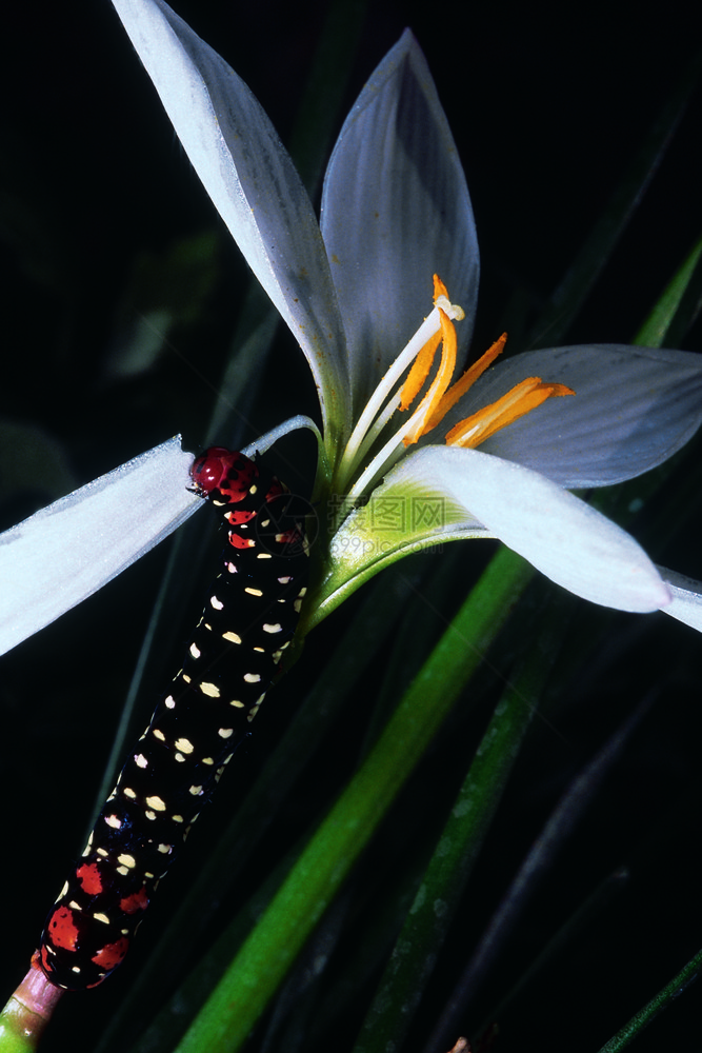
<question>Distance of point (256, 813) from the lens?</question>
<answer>8.5 cm</answer>
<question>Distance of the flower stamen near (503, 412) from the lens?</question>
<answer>7.2 cm</answer>
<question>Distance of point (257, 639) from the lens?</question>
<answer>6.5 cm</answer>
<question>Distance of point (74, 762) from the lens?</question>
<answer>10.0 cm</answer>
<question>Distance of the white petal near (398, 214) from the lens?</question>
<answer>8.0 cm</answer>
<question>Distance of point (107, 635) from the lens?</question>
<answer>10.2 cm</answer>
